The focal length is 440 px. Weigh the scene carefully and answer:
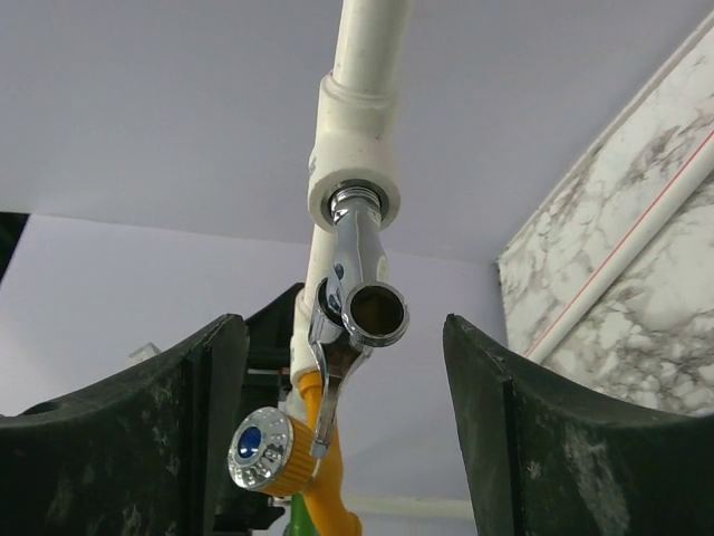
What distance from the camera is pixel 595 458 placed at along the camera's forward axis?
2.08 inches

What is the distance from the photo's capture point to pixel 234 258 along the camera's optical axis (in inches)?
33.75

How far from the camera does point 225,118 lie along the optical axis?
61.1 cm

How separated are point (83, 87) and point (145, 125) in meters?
0.085

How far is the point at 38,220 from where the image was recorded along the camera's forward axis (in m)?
0.821

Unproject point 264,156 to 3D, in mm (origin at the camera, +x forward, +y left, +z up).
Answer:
(679, 149, 178)

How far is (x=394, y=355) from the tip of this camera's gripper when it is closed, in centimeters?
69.0

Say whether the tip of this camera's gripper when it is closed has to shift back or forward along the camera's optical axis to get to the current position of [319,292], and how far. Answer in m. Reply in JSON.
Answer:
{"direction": "forward", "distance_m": 0.020}

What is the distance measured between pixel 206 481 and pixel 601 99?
640 mm

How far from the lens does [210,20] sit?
18.91 inches

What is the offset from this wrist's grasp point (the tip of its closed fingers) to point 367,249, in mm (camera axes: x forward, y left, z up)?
(2, -8, 27)

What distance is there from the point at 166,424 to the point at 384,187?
0.115 meters

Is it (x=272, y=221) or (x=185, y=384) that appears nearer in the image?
(x=185, y=384)

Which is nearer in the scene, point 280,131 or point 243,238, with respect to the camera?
point 280,131

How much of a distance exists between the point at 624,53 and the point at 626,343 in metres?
0.342

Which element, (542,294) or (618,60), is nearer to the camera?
(618,60)

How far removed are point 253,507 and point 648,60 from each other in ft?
2.101

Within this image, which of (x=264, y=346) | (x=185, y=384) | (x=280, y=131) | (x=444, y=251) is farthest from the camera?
(x=444, y=251)

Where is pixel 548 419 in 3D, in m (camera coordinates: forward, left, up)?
(0.067, -0.029, -0.023)

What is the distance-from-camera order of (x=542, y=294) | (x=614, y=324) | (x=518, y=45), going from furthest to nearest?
1. (x=542, y=294)
2. (x=614, y=324)
3. (x=518, y=45)

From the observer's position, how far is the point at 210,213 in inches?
32.05

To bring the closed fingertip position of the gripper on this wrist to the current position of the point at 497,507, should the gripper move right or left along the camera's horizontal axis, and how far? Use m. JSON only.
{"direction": "right", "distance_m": 0.035}

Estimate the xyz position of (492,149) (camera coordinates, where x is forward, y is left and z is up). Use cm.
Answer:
(65.3, -19.8, 18.3)

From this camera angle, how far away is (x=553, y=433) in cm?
6.4

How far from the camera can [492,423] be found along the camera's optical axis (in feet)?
0.311

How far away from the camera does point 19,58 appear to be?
20.73 inches

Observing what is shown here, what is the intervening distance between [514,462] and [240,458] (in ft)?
0.520
